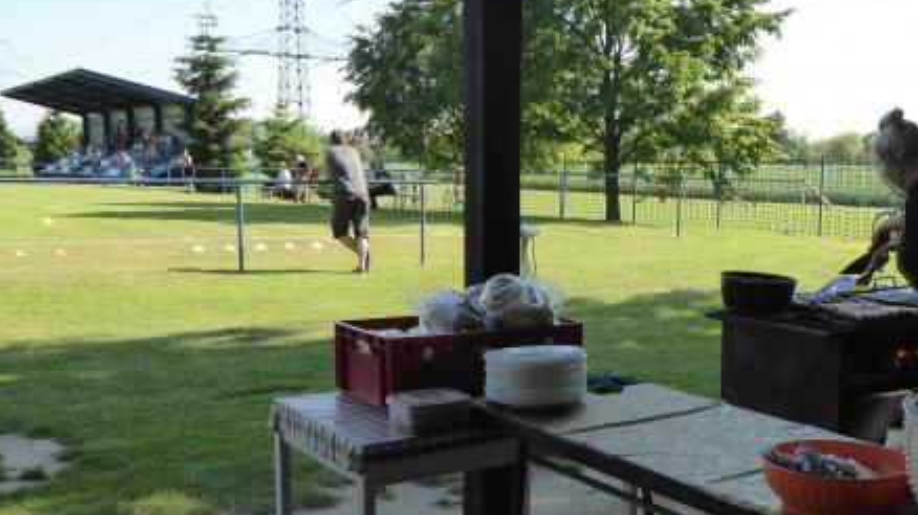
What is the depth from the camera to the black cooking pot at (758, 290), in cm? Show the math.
Opposite edges: (720, 291), (794, 295)
True size across the line of sight ≈ 29.5 cm
Size in the image = √((794 - 720)² + (295 - 291)²) = 74 px
Focal length ≈ 1040 px
Distance = focal length · true size / size in the image = 1040 · 29.5 / 74 = 414.6 cm
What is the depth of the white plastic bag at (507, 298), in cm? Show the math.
Opposite edges: (470, 303), (558, 298)
True size across the line of sight ≈ 26.5 cm
Size in the image = √((558 - 470)² + (303 - 298)²) = 88 px
Distance = focal length · true size / size in the image = 1040 · 26.5 / 88 = 313.2 cm
